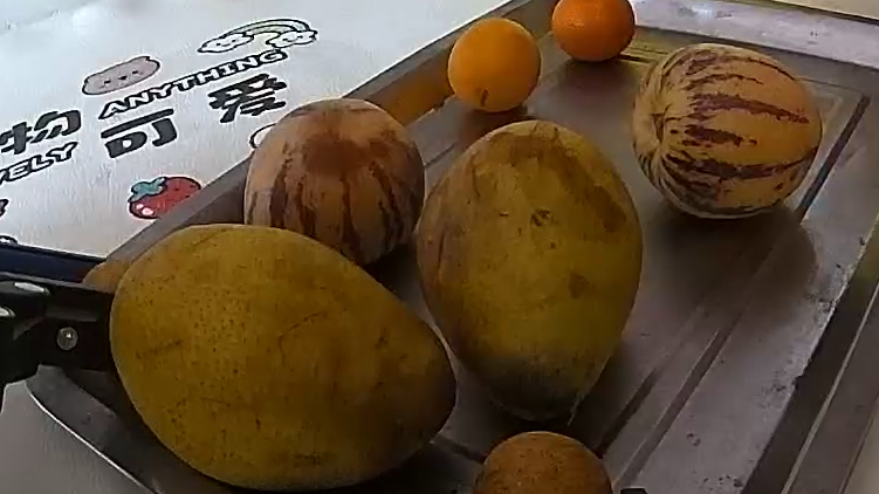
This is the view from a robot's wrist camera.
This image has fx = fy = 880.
Does the small orange fruit seen at (x=492, y=57) fit in 1 centimetre of space side to side?
=> No.
Which lies at the greater depth: the small brown round fruit seen at (x=543, y=491) or the small orange fruit seen at (x=492, y=57)?
=> The small orange fruit.
Now find how far the metal tray seen at (x=739, y=391) is from the small brown round fruit seen at (x=543, y=491). Answer in centimetres. Round it.
=> About 8 centimetres.
